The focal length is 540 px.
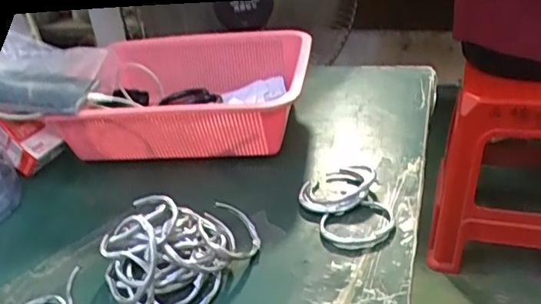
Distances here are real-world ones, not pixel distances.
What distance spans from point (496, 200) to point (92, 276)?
1.440m

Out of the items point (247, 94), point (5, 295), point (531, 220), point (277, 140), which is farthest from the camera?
point (531, 220)

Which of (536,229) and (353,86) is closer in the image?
(353,86)

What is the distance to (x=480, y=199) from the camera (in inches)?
64.72

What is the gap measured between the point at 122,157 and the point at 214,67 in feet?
0.583

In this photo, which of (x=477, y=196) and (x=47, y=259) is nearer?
(x=47, y=259)

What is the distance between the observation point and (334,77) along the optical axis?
0.718 metres

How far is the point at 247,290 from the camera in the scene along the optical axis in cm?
43.2

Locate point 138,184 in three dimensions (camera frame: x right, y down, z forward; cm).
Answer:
(-13.6, 3.4, 55.8)

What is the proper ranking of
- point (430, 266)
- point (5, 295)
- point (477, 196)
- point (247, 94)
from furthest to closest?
1. point (477, 196)
2. point (430, 266)
3. point (247, 94)
4. point (5, 295)

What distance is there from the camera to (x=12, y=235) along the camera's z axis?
53.4 cm

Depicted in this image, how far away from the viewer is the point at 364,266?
0.438 meters

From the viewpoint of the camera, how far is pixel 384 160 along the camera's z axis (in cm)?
54.9

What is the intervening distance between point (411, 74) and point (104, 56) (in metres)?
0.380

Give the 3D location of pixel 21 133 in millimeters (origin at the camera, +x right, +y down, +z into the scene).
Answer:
(-274, -20, 597)

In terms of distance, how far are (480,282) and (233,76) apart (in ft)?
3.134

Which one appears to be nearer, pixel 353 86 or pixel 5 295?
pixel 5 295

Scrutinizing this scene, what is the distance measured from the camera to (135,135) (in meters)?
0.575

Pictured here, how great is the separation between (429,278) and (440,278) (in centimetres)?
3.0

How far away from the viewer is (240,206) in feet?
1.629

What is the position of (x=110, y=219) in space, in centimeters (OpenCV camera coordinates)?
(-15.2, 6.4, 51.3)

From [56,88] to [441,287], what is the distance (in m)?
1.071

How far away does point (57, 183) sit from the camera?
601 mm
